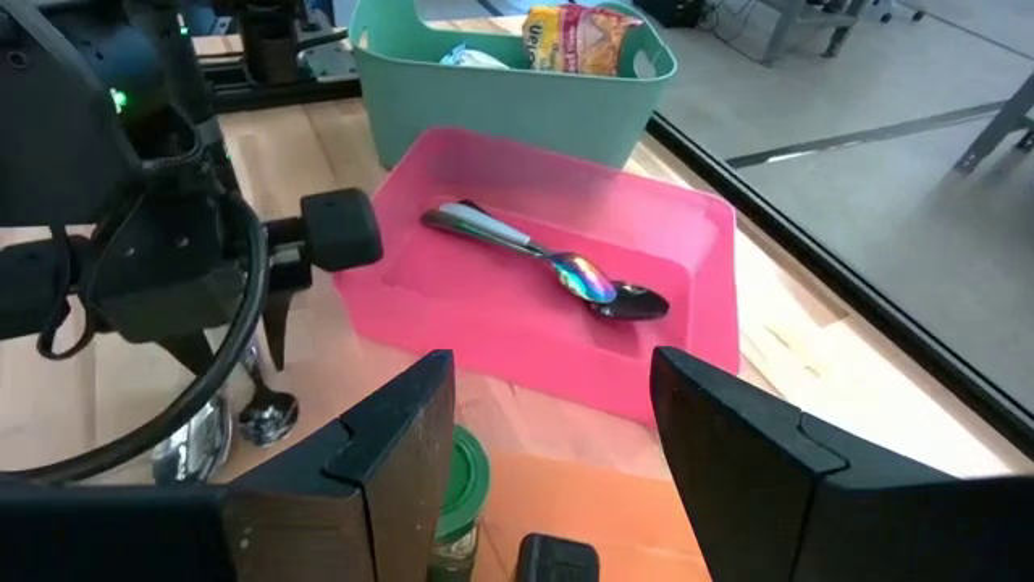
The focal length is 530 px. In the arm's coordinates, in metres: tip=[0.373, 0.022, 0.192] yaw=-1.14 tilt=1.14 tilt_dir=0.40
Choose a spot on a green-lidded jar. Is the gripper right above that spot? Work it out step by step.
Green-lidded jar: at (464, 510)
Going straight down, the gripper lands at: (525, 568)
Error right in the image ≈ -0.023 m
Error up in the image ≈ 0.010 m
Image right, in the arm's axes = (cos(yaw), sin(yaw)) = (cos(-1.14), sin(-1.14)) = (0.418, -0.909)
Image up, in the arm's axes = (-sin(yaw), cos(yaw)) = (0.909, 0.418)
Move = error right × image right + error up × image up = -0.023 × (0.418, -0.909) + 0.010 × (0.909, 0.418) = (-0.001, 0.025) m
New position = tip + move = (0.373, 0.022) + (-0.001, 0.025) = (0.372, 0.047) m
Distance to move = √((-0.001)² + 0.025²) = 0.025 m
Lined up (within 0.02 m)? 0.025 ≥ 0.02, so no
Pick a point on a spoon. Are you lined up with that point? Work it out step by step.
Spoon: at (637, 306)
Going straight down, the gripper lands at: (525, 568)
Error right in the image ≈ 0.090 m
Error up in the image ≈ 0.202 m
Image right, in the arm's axes = (cos(yaw), sin(yaw)) = (cos(-1.14), sin(-1.14)) = (0.418, -0.909)
Image up, in the arm's axes = (-sin(yaw), cos(yaw)) = (0.909, 0.418)
Move = error right × image right + error up × image up = 0.090 × (0.418, -0.909) + 0.202 × (0.909, 0.418) = (0.221, 0.003) m
New position = tip + move = (0.373, 0.022) + (0.221, 0.003) = (0.594, 0.025) m
Distance to move = √(0.221² + 0.003²) = 0.221 m
Lined up (within 0.02 m)? 0.221 ≥ 0.02, so no
